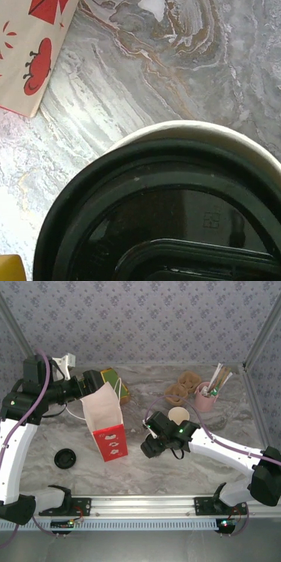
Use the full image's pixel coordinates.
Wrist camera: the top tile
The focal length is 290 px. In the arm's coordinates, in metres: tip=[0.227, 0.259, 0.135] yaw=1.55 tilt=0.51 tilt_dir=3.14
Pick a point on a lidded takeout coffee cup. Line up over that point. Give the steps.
Lidded takeout coffee cup: at (167, 225)
Going straight down, the gripper lands at: (156, 267)
Offset right in the picture ≈ 0.004 m
Offset up in the picture ≈ 0.015 m
Picture right, in the arm's axes = (cos(yaw), sin(yaw)) = (cos(1.55), sin(1.55)) = (0.021, 1.000)
Picture up, in the arm's axes = (-sin(yaw), cos(yaw)) = (-1.000, 0.021)
Move = offset right × picture right + offset up × picture up = 0.004 × (0.021, 1.000) + 0.015 × (-1.000, 0.021) = (-0.015, 0.004) m
Target = tip + move = (0.227, 0.259) + (-0.015, 0.004) = (0.212, 0.263) m
Distance to move = √((-0.015)² + 0.004²) = 0.016 m
Lined up to begin with (within 0.02 m)? 0.016 < 0.02, so yes
